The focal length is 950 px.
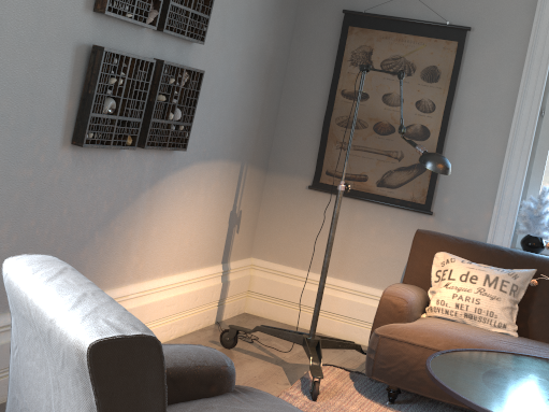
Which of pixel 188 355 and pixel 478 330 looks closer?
pixel 188 355

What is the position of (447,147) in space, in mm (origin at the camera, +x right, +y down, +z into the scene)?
(1034, -349, 5785)

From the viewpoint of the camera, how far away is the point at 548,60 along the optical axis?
5.57 metres

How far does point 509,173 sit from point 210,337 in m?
1.99

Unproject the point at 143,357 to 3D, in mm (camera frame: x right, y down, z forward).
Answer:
(-282, 325, 2041)

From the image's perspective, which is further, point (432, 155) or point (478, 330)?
point (478, 330)

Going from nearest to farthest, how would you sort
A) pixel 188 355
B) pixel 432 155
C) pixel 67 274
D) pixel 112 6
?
pixel 67 274 < pixel 188 355 < pixel 112 6 < pixel 432 155

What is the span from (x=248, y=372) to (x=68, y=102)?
1.78m

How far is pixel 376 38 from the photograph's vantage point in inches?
231

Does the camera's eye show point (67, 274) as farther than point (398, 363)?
No

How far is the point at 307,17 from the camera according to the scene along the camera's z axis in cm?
604

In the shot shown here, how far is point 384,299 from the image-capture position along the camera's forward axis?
15.6ft

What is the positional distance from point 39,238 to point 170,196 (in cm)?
117

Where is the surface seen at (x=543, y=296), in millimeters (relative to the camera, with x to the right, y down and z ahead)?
(1378, 463, 5012)

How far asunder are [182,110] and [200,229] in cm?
92

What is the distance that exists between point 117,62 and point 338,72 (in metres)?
2.31

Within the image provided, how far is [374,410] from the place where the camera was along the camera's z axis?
4533 mm

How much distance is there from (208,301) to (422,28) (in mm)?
2071

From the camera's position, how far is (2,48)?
328 centimetres

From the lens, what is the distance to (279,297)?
6.12 m

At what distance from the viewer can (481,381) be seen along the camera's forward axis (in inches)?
139

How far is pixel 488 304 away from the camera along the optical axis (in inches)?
192

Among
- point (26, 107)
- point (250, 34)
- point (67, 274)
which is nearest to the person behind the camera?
point (67, 274)
